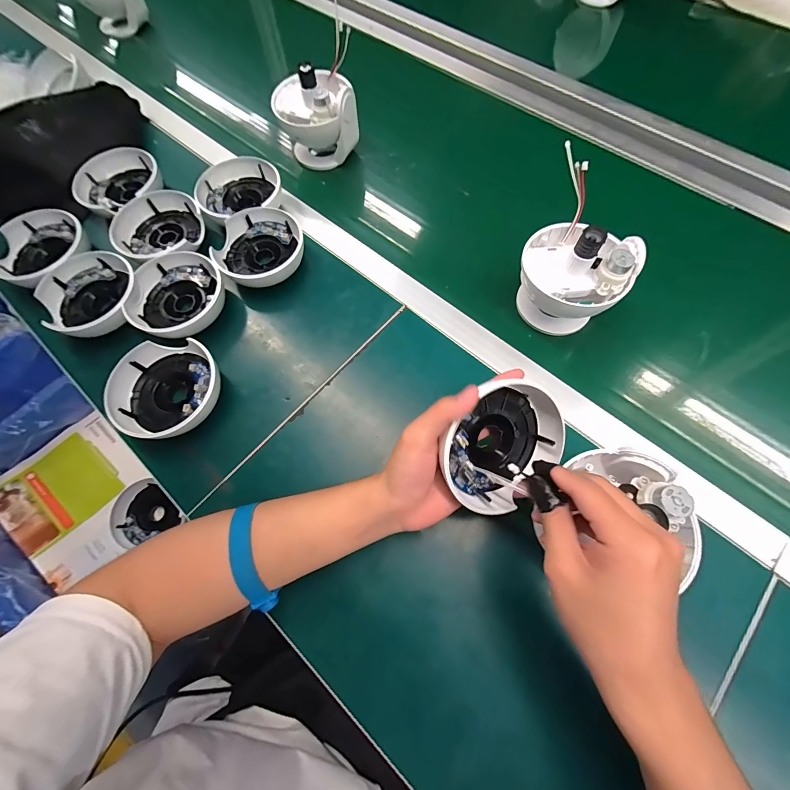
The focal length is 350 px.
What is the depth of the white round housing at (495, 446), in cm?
31.4
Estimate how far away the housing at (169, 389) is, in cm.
39.8
